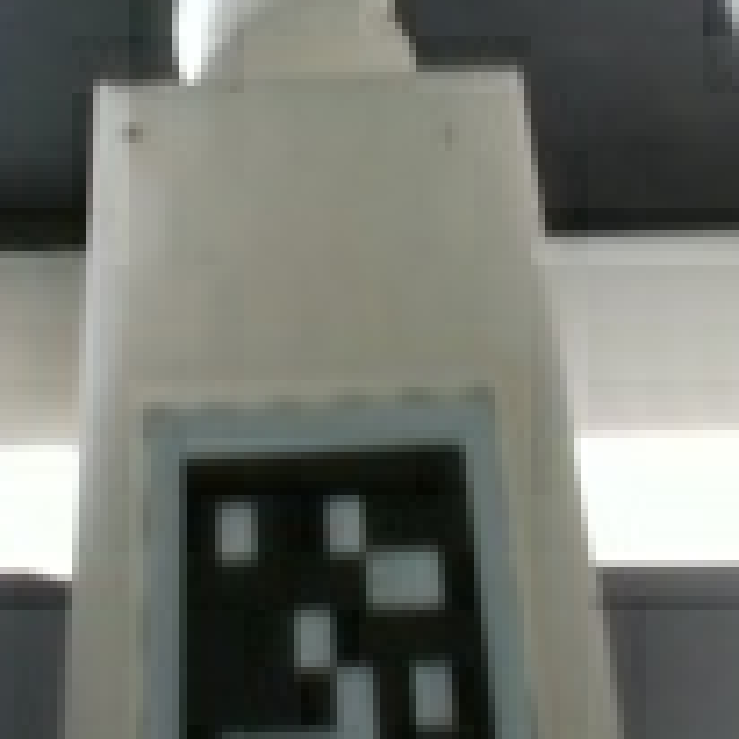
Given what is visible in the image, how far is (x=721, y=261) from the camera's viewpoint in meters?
0.222

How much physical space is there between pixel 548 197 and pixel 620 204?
0.014 metres

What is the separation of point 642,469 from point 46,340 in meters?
0.110

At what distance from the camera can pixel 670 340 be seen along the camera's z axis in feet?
0.700

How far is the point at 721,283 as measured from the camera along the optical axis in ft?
0.720

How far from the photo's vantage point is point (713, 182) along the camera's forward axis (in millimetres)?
224

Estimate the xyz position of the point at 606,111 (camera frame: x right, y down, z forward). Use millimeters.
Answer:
(44, -27, 215)

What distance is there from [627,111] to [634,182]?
11mm

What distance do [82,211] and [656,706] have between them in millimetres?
163

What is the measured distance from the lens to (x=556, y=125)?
0.707ft

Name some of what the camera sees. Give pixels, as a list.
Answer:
- leg [319, 527]

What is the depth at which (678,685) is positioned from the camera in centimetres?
29.2

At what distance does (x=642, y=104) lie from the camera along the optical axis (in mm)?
215

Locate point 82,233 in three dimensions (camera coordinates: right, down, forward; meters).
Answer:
(-0.057, -0.015, 0.220)

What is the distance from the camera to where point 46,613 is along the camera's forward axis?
10.65 inches
